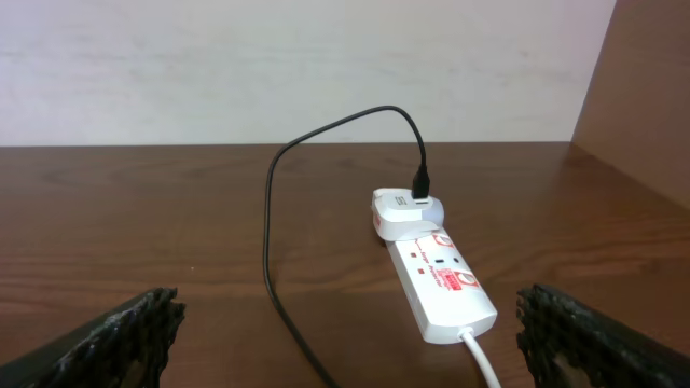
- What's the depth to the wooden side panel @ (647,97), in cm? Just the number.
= 53.0
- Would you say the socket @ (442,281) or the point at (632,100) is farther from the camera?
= point at (632,100)
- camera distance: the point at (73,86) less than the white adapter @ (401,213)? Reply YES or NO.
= NO
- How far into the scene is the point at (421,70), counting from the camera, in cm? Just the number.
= 58.6
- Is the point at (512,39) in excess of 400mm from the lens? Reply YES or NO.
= YES
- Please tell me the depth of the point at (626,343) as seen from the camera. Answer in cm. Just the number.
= 6.1
